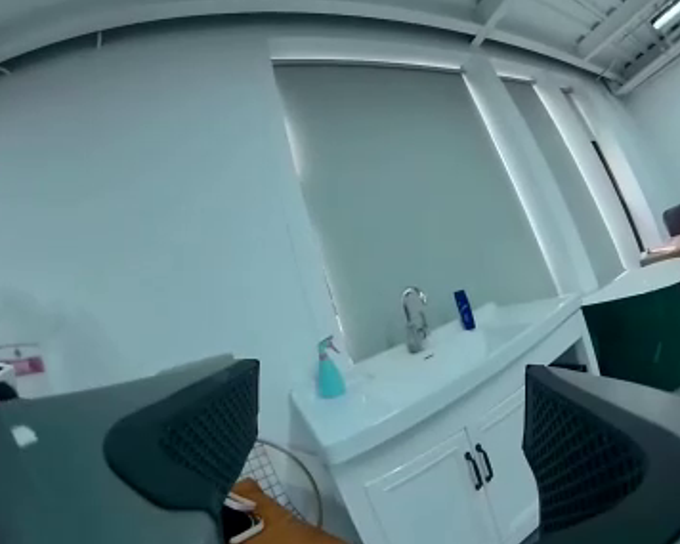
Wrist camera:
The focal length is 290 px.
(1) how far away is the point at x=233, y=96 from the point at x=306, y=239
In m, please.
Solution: 0.81
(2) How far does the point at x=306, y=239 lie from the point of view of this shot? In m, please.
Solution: 1.18
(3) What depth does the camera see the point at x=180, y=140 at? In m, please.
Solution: 1.13
